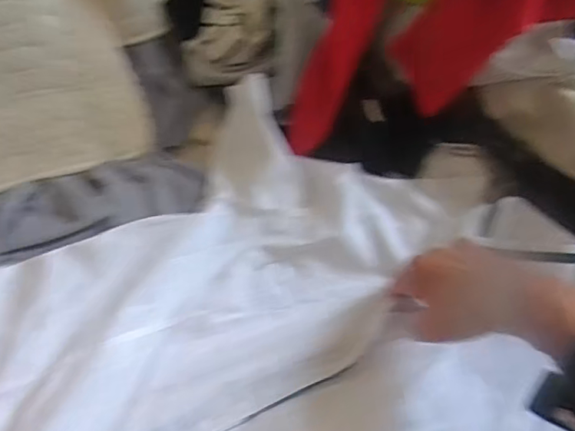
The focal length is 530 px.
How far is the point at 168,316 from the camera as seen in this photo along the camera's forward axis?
48.8 cm

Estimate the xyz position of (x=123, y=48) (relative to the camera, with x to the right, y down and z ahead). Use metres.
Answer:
(-0.197, -0.201, 0.652)

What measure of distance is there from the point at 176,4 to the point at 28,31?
0.174 meters

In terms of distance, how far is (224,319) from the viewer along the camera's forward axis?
511 millimetres

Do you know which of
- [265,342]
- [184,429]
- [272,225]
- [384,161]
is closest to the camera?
[184,429]

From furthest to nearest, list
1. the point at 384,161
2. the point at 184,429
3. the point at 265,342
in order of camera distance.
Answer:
the point at 384,161, the point at 265,342, the point at 184,429

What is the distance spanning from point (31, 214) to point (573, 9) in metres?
0.570

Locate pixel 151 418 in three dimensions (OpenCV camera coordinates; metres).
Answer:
(-0.113, 0.169, 0.443)

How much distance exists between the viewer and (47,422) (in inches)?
16.72

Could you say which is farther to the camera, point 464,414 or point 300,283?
point 300,283

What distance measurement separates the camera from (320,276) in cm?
54.0

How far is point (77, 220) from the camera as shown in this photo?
0.547m

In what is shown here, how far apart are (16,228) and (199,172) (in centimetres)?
19.2

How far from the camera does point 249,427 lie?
445mm

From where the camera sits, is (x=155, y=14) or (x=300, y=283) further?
(x=155, y=14)

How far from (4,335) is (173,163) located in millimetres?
244

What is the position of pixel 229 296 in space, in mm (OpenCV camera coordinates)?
(-57, 79, 522)

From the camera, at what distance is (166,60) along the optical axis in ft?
2.208

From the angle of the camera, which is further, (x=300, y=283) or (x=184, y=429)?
(x=300, y=283)

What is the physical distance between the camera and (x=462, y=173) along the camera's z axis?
59.2 cm

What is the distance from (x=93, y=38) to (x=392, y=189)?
0.383 meters

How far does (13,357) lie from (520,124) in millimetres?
533

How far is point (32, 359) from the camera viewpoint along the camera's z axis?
446mm
